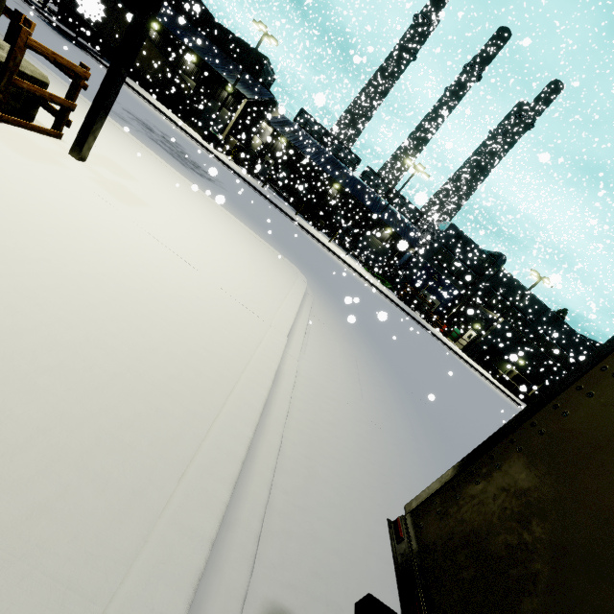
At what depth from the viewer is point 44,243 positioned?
2963 mm

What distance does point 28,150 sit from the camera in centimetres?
427

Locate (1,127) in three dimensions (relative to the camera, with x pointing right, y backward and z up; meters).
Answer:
(-4.27, -4.29, 2.51)

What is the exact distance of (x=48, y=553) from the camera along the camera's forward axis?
4.52ft

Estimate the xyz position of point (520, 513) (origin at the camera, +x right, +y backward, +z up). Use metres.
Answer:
(0.81, -1.17, -0.79)

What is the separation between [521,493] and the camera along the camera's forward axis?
1217 millimetres

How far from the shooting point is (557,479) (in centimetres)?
114

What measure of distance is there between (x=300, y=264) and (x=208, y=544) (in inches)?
438

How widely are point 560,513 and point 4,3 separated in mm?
8252

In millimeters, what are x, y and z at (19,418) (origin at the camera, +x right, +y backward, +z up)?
(-1605, -1715, -624)

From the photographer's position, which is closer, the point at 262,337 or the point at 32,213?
the point at 32,213

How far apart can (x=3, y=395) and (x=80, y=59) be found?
967 inches

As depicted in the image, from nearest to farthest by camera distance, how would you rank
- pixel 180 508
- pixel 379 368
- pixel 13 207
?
pixel 180 508
pixel 13 207
pixel 379 368

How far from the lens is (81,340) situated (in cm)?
238

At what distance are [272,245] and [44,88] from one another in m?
7.61

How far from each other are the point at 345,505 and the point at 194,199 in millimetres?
7859

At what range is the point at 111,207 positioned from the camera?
4.55 meters

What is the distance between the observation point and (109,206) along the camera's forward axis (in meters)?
4.54

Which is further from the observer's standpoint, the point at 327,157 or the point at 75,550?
the point at 327,157

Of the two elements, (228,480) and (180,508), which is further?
(228,480)

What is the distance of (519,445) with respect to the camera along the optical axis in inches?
53.4

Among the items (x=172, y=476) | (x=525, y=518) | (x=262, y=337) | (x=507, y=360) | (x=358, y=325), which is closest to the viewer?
(x=525, y=518)

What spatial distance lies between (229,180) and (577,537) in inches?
806
